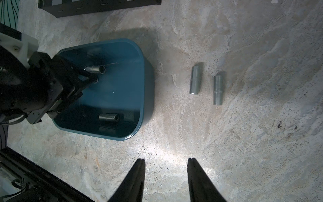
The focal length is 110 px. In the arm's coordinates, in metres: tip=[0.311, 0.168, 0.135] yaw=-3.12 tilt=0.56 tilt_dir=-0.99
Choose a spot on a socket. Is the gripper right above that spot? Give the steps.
Socket: pixel (108, 116)
Going straight down, the gripper lands at: (186, 127)
Gap right in the image ≈ -0.172 m
Gap up in the image ≈ 0.013 m
Image right, in the arm's axes = (cos(yaw), sin(yaw)) = (cos(-3.12), sin(-3.12)) = (-1.000, -0.022)
Image up, in the arm's axes = (-sin(yaw), cos(yaw)) = (0.022, -1.000)
Move = gap right * image right + gap up * image up = -0.172 * (-1.000, -0.022) + 0.013 * (0.022, -1.000) = (0.172, -0.009) m
New position = tip + move = (0.311, 0.168) + (0.172, -0.009) = (0.483, 0.159) m
Distance to move = sqrt(0.172^2 + (-0.009)^2) = 0.172 m
Lined up (within 0.02 m)? 0.172 >= 0.02, so no
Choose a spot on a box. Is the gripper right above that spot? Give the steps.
Box: pixel (122, 87)
Going straight down, the gripper lands at: (186, 127)
Gap right in the image ≈ -0.145 m
Gap up in the image ≈ 0.076 m
Image right, in the arm's axes = (cos(yaw), sin(yaw)) = (cos(-3.12), sin(-3.12)) = (-1.000, -0.022)
Image up, in the arm's axes = (-sin(yaw), cos(yaw)) = (0.022, -1.000)
Move = gap right * image right + gap up * image up = -0.145 * (-1.000, -0.022) + 0.076 * (0.022, -1.000) = (0.147, -0.073) m
New position = tip + move = (0.311, 0.168) + (0.147, -0.073) = (0.458, 0.095) m
Distance to move = sqrt(0.147^2 + (-0.073)^2) = 0.164 m
Lined up (within 0.02 m)? 0.164 >= 0.02, so no
